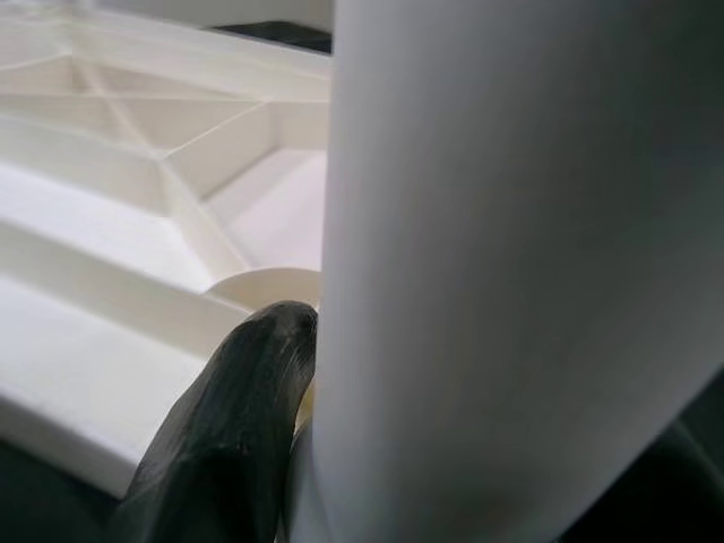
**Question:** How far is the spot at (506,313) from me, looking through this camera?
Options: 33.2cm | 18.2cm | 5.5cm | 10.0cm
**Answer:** 5.5cm

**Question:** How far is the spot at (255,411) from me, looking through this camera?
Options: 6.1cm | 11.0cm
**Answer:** 6.1cm

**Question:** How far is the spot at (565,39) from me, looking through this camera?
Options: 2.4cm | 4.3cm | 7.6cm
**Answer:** 4.3cm

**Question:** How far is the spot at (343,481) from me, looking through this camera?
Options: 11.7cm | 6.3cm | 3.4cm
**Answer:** 6.3cm

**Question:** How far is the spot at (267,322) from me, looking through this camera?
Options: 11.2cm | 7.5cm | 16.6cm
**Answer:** 7.5cm

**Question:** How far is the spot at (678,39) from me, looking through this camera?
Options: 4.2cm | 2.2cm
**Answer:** 4.2cm

